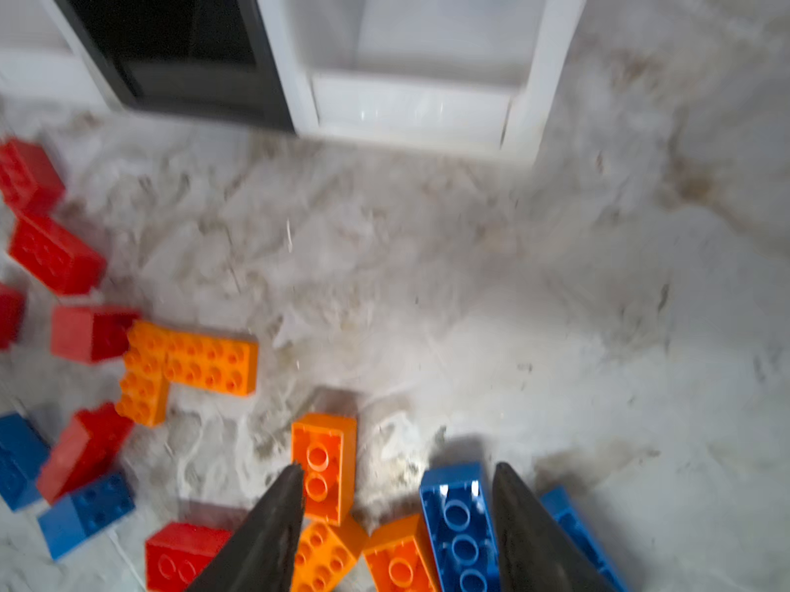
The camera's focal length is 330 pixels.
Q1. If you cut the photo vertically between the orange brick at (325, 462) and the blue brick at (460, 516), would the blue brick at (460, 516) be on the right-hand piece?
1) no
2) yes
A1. 2

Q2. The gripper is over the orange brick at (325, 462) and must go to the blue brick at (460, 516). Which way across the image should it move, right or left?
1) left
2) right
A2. 2

